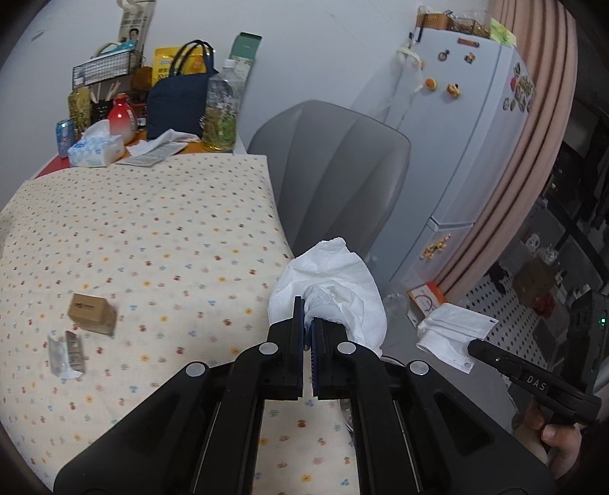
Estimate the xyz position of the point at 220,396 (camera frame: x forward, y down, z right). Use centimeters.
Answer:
(6.4, 5.2, -2.9)

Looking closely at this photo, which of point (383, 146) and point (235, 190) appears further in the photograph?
point (383, 146)

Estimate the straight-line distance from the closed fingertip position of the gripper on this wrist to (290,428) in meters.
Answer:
0.121

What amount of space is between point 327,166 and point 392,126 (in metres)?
0.554

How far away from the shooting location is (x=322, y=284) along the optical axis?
0.132 m

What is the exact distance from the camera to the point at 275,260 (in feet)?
0.965

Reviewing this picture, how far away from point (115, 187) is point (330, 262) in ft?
1.377

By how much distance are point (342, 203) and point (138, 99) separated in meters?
0.816

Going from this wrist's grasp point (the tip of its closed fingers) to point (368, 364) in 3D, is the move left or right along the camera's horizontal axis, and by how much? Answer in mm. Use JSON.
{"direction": "right", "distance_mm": 21}

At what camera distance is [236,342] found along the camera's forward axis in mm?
201

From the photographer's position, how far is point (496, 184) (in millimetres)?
889

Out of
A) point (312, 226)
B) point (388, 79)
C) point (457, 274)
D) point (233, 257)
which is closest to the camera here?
point (233, 257)

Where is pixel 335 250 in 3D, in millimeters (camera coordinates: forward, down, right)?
(163, 4, 22)

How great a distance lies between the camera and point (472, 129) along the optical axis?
627 mm

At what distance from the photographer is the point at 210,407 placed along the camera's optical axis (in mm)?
59

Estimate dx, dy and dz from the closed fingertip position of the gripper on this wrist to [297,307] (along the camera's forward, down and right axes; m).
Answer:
(-0.021, -0.005, -0.003)

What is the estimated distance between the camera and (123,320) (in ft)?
0.574

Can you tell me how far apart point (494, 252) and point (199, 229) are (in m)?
1.336

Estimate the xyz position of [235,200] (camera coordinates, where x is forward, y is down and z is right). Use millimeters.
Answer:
(371, -72, -113)

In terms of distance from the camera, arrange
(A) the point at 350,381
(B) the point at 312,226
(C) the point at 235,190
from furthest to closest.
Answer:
(B) the point at 312,226
(C) the point at 235,190
(A) the point at 350,381

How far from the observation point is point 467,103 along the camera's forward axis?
609 mm

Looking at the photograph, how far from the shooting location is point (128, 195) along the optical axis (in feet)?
1.034

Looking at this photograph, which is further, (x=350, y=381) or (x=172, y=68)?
(x=172, y=68)

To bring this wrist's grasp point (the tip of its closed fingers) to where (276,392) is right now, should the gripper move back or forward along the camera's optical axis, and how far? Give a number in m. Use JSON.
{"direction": "back", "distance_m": 0.065}

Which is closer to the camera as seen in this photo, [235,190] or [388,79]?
[235,190]

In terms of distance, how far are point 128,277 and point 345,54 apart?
3.547 feet

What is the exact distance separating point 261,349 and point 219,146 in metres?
0.544
